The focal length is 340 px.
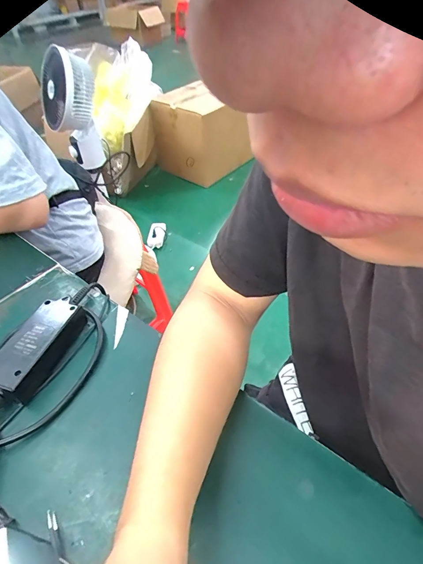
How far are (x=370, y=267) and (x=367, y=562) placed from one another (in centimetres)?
21.6

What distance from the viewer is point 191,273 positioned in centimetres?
172.7

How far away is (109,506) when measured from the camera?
28.7 cm

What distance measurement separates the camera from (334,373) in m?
0.307

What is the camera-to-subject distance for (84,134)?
1.174 m

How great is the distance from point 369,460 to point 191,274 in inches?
56.86

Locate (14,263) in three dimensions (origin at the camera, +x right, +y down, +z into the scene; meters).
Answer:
(-0.302, -0.029, 0.526)

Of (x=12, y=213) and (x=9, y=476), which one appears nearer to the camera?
(x=9, y=476)

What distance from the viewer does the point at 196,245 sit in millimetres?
1800

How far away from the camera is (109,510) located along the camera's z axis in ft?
0.935

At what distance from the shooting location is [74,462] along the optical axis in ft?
1.023

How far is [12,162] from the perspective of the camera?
50.3 centimetres

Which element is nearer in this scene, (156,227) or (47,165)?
(47,165)

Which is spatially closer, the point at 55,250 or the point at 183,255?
the point at 55,250

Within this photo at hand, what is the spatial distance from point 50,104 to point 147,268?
64.7 centimetres

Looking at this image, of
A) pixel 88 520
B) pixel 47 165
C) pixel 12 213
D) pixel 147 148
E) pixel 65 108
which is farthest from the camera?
pixel 147 148

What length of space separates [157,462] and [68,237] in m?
0.618

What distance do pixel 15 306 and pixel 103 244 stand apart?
0.427m

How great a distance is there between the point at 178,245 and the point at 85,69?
83.6 centimetres

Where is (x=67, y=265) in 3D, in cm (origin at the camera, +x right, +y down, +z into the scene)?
(-31.9, -3.7, 76.0)

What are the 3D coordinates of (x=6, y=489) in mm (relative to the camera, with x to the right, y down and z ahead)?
(-179, 181, 298)

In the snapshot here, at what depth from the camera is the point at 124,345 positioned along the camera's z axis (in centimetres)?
40.2

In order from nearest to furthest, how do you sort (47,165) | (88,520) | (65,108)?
(88,520)
(47,165)
(65,108)
